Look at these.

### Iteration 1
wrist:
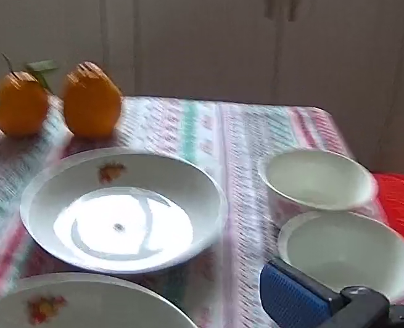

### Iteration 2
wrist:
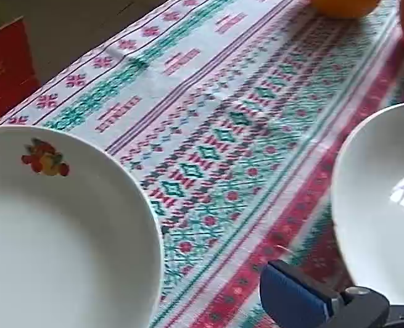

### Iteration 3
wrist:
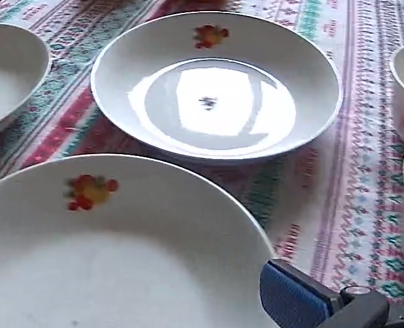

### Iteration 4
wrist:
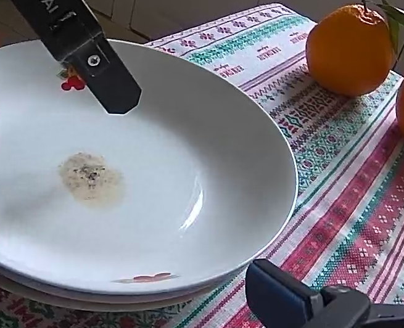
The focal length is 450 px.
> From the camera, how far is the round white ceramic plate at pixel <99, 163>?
Roughly 22.6 cm.
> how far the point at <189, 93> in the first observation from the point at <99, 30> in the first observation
It comes to 30.0 cm.
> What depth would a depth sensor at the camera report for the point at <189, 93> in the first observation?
The camera is 126.3 cm from the point at <189, 93> in the first observation.
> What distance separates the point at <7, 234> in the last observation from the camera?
Depth: 16.6 cm.
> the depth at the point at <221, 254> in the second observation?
It's about 24.5 cm away.
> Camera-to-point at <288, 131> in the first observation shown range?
Approximately 62.6 cm.
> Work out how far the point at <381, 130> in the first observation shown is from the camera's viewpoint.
I'd say 133.8 cm.
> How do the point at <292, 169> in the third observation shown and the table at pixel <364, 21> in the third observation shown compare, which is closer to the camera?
The nearer one is the point at <292, 169> in the third observation shown.
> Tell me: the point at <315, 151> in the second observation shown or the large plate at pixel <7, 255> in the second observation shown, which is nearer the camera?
Going with the large plate at pixel <7, 255> in the second observation shown.
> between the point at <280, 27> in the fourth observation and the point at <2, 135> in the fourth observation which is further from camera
The point at <280, 27> in the fourth observation is more distant.
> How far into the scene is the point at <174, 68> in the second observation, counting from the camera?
34.2 cm from the camera.
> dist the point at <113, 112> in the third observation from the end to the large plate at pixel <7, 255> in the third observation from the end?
Estimated: 12.6 cm.
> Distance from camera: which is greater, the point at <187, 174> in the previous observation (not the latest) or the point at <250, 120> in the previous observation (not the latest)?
The more distant is the point at <250, 120> in the previous observation (not the latest).
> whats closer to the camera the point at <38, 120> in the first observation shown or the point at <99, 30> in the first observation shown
Pretty sure it's the point at <38, 120> in the first observation shown.
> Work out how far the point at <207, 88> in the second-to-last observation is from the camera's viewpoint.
Estimated at 36.4 cm.
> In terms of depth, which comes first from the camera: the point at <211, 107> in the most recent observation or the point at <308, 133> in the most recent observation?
The point at <211, 107> in the most recent observation is nearer.
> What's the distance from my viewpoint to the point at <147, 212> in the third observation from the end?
Close to 22.1 cm.
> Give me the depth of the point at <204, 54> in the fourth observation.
Roughly 37.8 cm.
